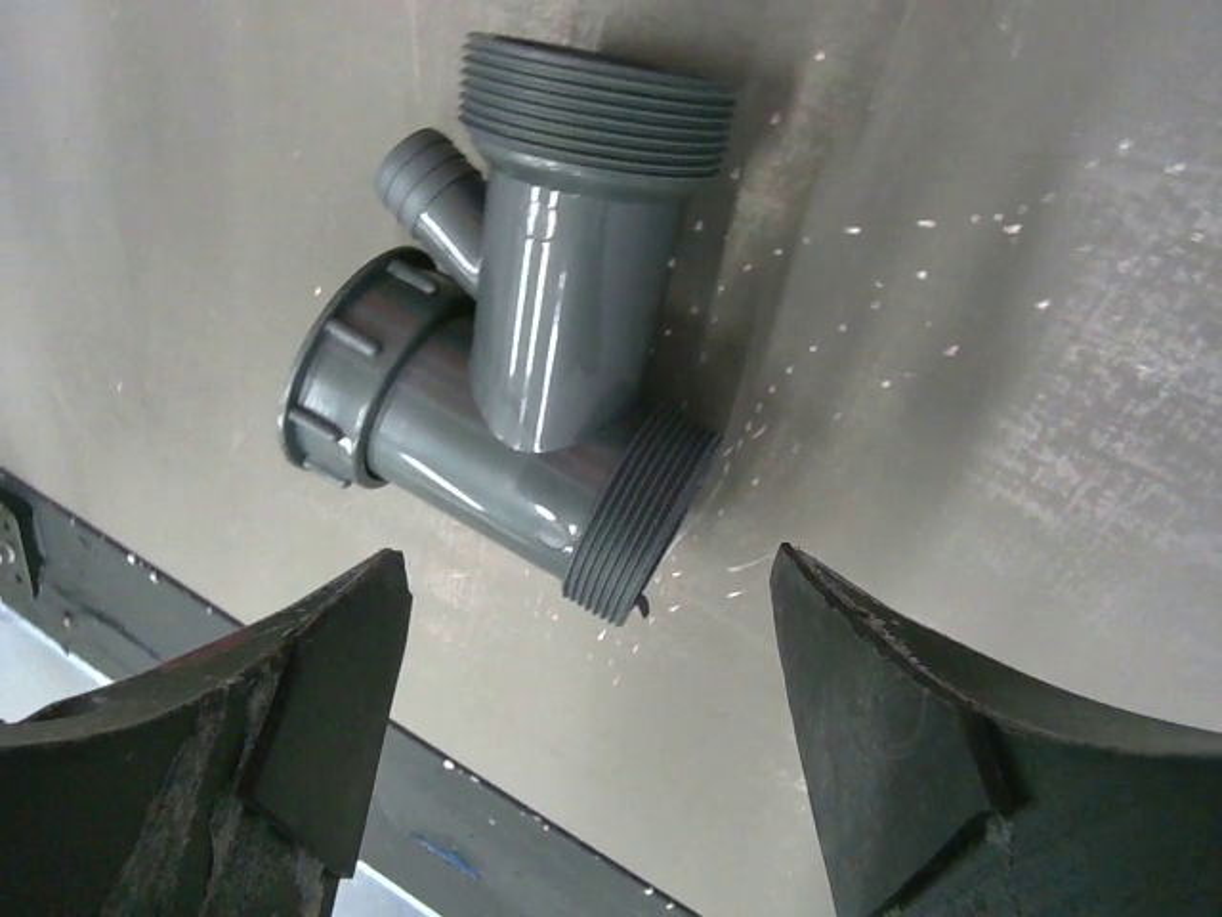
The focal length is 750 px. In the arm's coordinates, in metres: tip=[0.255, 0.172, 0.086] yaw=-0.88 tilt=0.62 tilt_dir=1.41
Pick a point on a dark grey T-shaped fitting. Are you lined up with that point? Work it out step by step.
Dark grey T-shaped fitting: pixel (596, 144)
Where the gripper would land, going straight down: (641, 512)
Offset right in the image: about -0.009 m
Offset up in the image: about 0.077 m
Image right, in the arm's axes = (cos(yaw), sin(yaw)) = (cos(-0.88), sin(-0.88)) = (0.637, -0.771)
Image up, in the arm's axes = (-sin(yaw), cos(yaw)) = (0.771, 0.637)
Move = offset right * image right + offset up * image up = -0.009 * (0.637, -0.771) + 0.077 * (0.771, 0.637) = (0.054, 0.056) m
New position = tip + move = (0.255, 0.172) + (0.054, 0.056) = (0.309, 0.228) m
Length of the move = sqrt(0.054^2 + 0.056^2) = 0.078 m
Lined up (within 0.02 m)? 0.078 >= 0.02, so no
